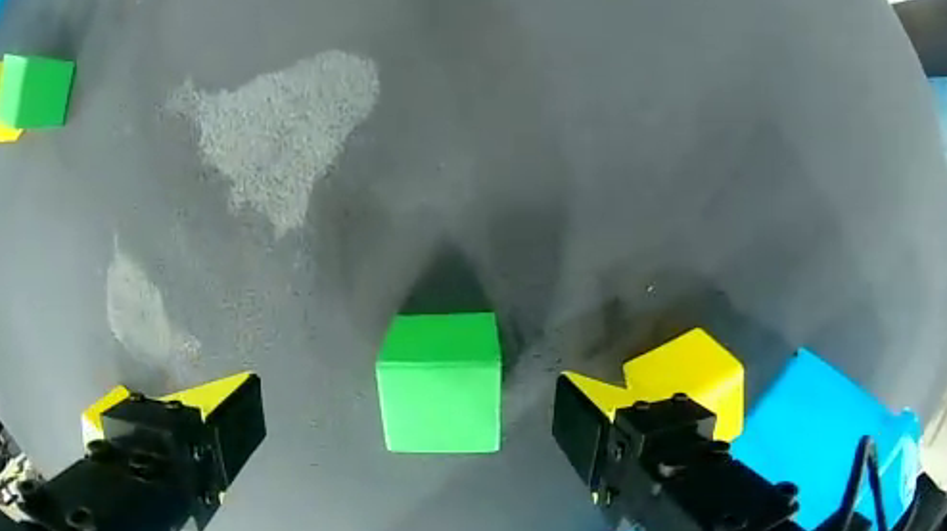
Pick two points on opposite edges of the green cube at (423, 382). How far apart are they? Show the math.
Physical size: about 2.9 cm
Endpoints: (376, 382), (501, 382)
Apparent size = 501 - 376 = 125 px
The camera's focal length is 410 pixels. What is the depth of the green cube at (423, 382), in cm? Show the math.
Distance = focal length * physical size / apparent size = 410 * 2.9 / 125 = 9.5 cm
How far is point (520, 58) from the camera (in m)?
0.10
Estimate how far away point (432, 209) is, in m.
0.11
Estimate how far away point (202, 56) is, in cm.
10.8
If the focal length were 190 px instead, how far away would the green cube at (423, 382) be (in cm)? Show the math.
Distance = focal length * physical size / apparent size = 190 * 2.9 / 125 = 4.4 cm
